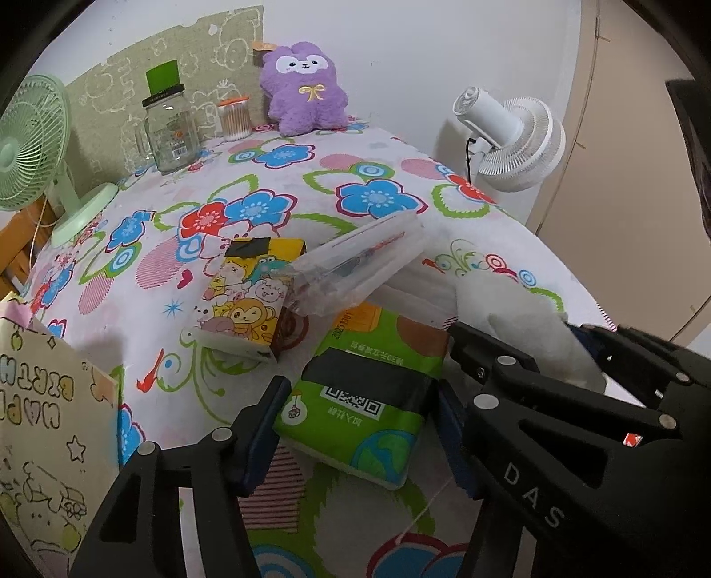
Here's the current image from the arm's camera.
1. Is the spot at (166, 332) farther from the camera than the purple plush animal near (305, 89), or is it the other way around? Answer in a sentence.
The more distant is the purple plush animal near (305, 89).
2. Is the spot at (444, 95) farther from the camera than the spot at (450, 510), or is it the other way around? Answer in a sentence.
The more distant is the spot at (444, 95).
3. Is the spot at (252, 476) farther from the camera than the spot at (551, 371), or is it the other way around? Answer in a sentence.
The more distant is the spot at (551, 371).
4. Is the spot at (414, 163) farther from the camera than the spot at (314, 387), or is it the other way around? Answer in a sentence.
The more distant is the spot at (414, 163).
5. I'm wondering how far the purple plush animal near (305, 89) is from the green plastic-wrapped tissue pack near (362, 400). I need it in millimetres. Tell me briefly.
Approximately 456 mm.
